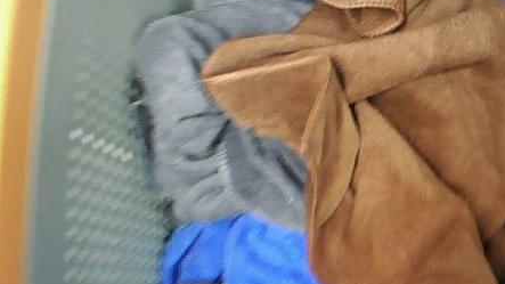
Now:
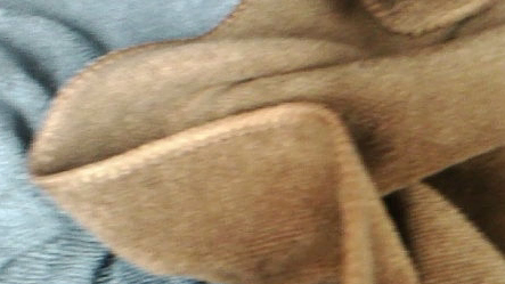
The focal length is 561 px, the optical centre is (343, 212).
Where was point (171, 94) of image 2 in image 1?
[262, 52]
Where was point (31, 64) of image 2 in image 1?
[201, 40]
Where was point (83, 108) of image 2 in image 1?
[225, 56]
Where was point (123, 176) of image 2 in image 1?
[240, 79]
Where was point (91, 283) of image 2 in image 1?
[209, 149]
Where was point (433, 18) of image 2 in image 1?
[377, 30]
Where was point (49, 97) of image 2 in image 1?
[207, 54]
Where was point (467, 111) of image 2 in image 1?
[385, 64]
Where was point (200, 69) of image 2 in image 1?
[275, 44]
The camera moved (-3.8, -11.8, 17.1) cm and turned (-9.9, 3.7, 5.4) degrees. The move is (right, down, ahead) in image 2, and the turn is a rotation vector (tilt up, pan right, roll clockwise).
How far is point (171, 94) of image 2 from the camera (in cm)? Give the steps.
Same point in image 1: (262, 52)
Lens distortion: small
Corrected for the turn = (262, 52) rotated by (9.9, -3.7, -5.4) degrees = (197, -51)
Shift in y = -51 - 94 = -145 px
Pixels from centre = -51 - 212 = -263 px
Depth = (focal length * move down - pixels from centre * move ahead) / shift = (561 * (-11.8) - (-263) * 17.1) / (-145) = (-6619.8 - (-4497.3)) / (-145) = -2122.5 / (-145) = 14.6 cm
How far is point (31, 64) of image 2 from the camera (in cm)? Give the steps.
Same point in image 1: (201, 40)
Lens distortion: small
Corrected for the turn = (201, 40) rotated by (9.9, -3.7, -5.4) degrees = (128, -60)
Shift in y = -60 - 64 = -124 px
Pixels from centre = -60 - 212 = -272 px
Depth = (focal length * move down - pixels from centre * move ahead) / shift = (561 * (-11.8) - (-272) * 17.1) / (-124) = (-6619.8 - (-4651.2)) / (-124) = -1968.6 / (-124) = 15.9 cm
